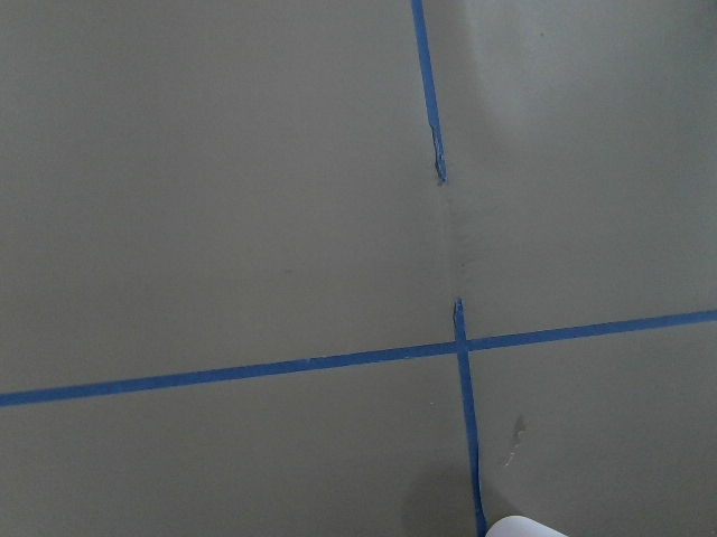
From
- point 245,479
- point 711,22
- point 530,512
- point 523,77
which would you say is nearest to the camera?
point 245,479

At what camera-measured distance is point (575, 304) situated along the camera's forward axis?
0.47 m

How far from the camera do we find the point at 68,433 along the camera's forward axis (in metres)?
0.40

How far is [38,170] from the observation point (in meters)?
0.42

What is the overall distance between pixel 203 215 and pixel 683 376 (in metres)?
0.46

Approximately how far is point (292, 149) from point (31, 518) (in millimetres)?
355

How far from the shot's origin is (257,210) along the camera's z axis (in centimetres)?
44.2

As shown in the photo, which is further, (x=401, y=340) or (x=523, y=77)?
(x=523, y=77)

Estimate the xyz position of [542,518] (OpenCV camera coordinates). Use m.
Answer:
(0.158, 0.212, 0.446)

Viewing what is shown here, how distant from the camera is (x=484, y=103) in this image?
0.48 m

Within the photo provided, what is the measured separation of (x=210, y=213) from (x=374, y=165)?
14.8 cm

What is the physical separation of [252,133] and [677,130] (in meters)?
0.41

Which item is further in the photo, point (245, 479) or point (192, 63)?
point (192, 63)

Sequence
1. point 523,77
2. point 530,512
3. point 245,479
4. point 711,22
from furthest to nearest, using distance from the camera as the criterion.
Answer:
1. point 711,22
2. point 523,77
3. point 530,512
4. point 245,479

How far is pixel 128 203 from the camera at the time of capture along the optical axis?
1.403ft

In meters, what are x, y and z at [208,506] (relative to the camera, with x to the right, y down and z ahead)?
(-0.118, 0.185, 0.410)

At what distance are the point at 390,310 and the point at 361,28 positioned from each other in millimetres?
258

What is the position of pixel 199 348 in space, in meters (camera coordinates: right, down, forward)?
(-0.129, 0.062, 0.423)

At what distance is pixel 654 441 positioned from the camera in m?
0.47

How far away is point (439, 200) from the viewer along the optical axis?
1.531ft

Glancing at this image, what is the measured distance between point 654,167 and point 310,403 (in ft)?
1.29

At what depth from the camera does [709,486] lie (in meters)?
0.47

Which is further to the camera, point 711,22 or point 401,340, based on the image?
point 711,22
